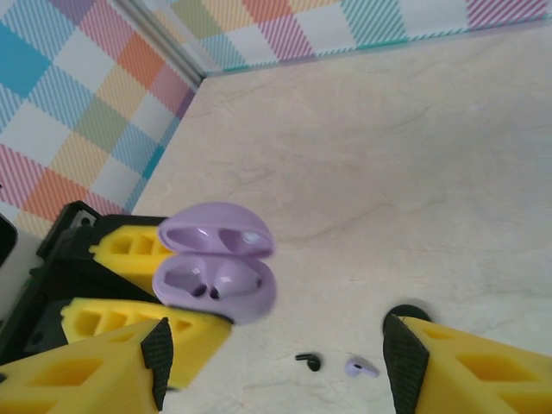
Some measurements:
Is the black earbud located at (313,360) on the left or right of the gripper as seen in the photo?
Right.
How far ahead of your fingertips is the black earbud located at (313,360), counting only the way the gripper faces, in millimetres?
Roughly 192 millimetres.
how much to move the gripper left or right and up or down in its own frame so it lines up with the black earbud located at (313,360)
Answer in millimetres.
43 millimetres to the right, 242 millimetres down.
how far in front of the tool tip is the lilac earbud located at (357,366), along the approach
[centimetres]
Roughly 17.0 centimetres.
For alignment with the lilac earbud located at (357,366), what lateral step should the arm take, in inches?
3.3 inches to the right.
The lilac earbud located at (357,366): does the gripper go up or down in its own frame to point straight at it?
Down.
